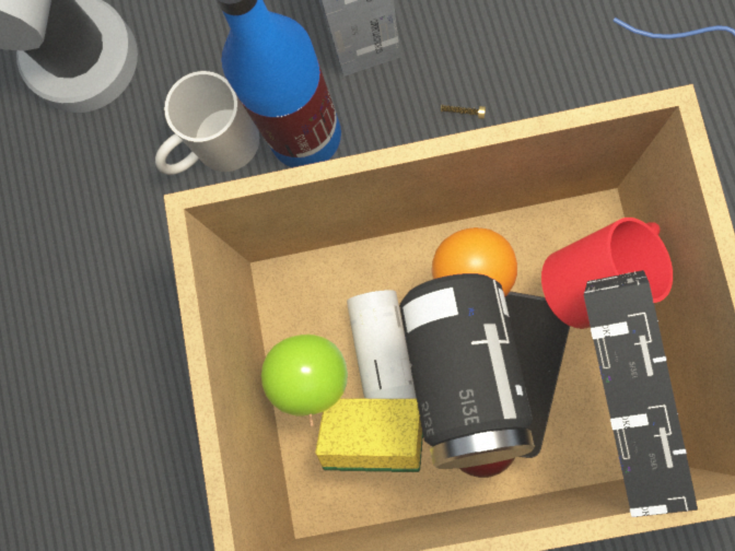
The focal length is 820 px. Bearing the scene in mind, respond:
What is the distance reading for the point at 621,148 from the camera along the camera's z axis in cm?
67.8

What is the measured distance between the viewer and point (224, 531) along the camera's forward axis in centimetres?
57.5

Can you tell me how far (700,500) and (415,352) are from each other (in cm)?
21.5

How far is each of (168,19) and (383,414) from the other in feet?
1.611

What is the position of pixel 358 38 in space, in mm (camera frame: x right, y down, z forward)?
(-9, -228, 791)

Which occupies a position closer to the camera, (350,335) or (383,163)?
(383,163)

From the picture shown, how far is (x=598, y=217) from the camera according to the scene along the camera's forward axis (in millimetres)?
808

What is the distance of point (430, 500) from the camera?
0.776 meters

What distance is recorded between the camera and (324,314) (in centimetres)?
81.6

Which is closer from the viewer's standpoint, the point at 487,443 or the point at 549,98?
the point at 487,443

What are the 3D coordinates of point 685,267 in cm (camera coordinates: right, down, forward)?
(25.3, -0.7, 65.6)

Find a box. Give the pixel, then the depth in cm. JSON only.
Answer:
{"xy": [639, 395], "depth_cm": 54.3}

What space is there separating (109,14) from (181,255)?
379 mm

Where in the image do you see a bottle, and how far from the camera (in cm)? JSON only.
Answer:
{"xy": [381, 346], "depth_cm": 75.6}

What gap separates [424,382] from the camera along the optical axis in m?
0.580

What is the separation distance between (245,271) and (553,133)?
33.6 centimetres

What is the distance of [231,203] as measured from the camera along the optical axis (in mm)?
629

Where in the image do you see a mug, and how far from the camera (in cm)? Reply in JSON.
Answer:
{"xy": [203, 117], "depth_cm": 85.7}

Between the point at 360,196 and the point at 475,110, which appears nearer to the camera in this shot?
the point at 360,196

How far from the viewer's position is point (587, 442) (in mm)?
772
